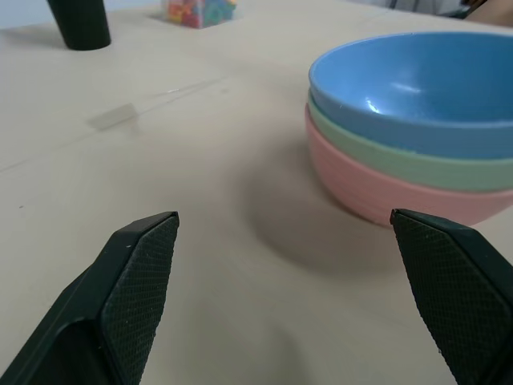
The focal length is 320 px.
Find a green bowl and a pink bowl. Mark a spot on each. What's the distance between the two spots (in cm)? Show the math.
Green bowl: at (442, 172), depth: about 13.8 cm
Pink bowl: at (367, 192), depth: about 16.4 cm
Gap in the image plane: about 2.6 cm
Depth gap = 16.4 - 13.8 = 2.6 cm
Total distance = sqrt(gap in the image plane^2 + depth gap^2) = sqrt(2.6^2 + 2.6^2) = 3.7 cm
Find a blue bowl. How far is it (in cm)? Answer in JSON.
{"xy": [431, 94], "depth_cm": 23.5}
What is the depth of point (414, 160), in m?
0.139
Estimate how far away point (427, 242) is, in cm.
8.2
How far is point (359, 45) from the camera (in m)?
0.220
